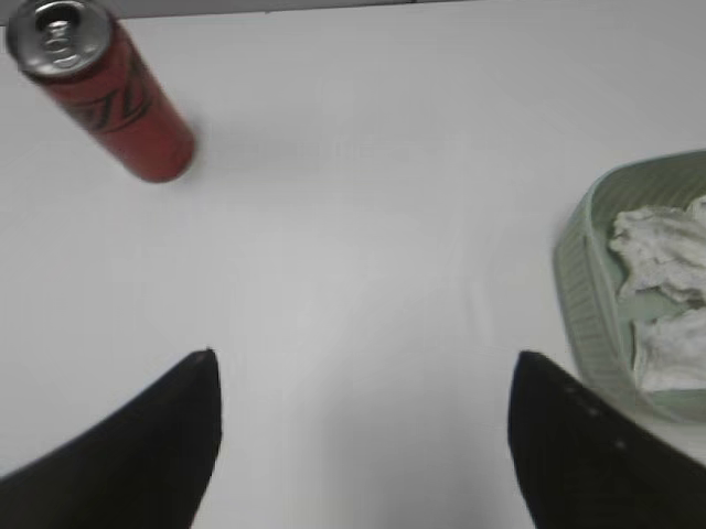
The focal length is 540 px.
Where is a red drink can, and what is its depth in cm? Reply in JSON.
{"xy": [67, 44], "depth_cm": 25.8}
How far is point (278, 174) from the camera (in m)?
0.391
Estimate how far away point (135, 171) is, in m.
0.369
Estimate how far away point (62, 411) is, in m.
0.346
